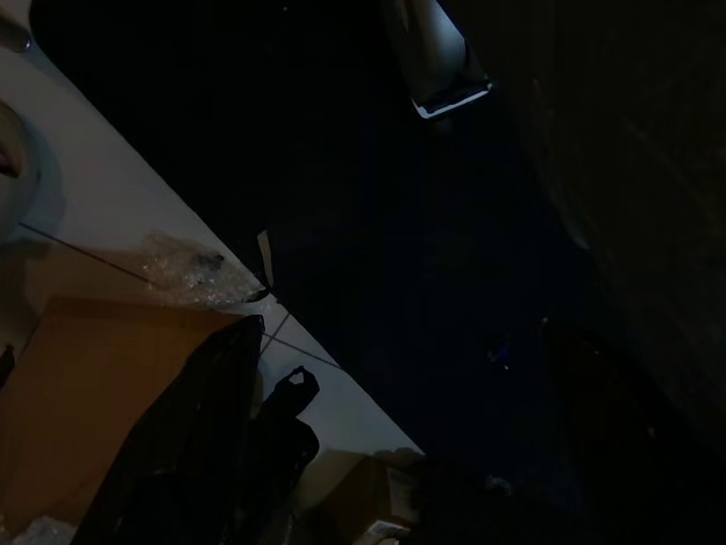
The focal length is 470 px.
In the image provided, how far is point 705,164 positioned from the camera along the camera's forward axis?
0.405 feet

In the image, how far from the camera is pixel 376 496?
892mm

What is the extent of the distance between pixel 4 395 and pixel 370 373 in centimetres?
55.2

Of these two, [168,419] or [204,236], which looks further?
[204,236]

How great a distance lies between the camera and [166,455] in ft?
0.223

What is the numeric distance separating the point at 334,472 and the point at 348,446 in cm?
7.7

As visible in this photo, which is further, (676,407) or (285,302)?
(285,302)

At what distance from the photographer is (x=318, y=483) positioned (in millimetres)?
974

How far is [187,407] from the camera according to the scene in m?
0.077

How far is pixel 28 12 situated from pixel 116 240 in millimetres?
301

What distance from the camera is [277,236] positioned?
723 mm

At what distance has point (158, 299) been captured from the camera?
27.74 inches

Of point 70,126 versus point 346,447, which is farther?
point 346,447

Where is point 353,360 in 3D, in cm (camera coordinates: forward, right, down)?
(85.1, -1.8, 16.1)

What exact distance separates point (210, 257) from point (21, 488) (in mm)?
363

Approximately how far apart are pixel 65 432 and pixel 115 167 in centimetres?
35.0

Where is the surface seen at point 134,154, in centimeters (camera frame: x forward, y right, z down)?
(63.5, -31.7, -16.4)

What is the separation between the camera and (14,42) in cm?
53.8

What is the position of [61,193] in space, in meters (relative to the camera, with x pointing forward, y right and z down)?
(0.645, -0.427, -0.111)

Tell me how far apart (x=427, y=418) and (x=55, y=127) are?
31.70 inches

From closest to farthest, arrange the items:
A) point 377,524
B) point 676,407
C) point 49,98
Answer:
point 676,407 → point 49,98 → point 377,524

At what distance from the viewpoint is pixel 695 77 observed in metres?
0.121

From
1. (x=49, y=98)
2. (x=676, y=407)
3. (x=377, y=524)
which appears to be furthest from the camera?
(x=377, y=524)
